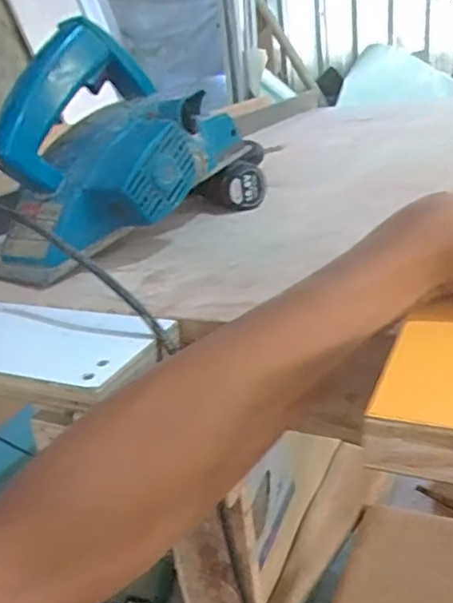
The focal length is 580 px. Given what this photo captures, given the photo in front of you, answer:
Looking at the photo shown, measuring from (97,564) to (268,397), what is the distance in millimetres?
105

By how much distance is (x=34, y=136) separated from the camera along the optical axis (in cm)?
43.8

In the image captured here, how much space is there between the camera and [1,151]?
0.421m

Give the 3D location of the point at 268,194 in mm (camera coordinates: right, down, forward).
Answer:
(43, -111, 606)

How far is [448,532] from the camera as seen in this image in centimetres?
89.6

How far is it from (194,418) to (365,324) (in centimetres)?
9.1

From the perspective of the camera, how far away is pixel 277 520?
78.0 centimetres

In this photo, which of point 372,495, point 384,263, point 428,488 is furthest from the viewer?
point 428,488

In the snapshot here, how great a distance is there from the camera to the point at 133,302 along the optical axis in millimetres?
344

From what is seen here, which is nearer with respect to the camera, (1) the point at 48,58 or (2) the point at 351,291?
(2) the point at 351,291

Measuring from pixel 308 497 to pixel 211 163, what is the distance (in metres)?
0.674

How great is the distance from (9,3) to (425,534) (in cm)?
235.7

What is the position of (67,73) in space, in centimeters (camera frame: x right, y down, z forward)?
(-12.4, -17.8, 45.8)

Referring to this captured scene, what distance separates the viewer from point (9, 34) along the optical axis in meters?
2.265

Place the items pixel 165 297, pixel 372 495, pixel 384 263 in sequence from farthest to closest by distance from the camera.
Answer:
pixel 372 495, pixel 165 297, pixel 384 263

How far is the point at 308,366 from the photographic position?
0.886ft

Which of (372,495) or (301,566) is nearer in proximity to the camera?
(301,566)

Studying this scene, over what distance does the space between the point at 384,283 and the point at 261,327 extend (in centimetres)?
6.0

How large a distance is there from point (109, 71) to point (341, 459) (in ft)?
2.813

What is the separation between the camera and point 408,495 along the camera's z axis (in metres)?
1.293

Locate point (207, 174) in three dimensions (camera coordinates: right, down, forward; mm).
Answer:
(-18, -118, 545)

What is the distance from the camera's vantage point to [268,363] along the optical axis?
0.261 meters

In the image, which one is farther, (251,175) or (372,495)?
(372,495)
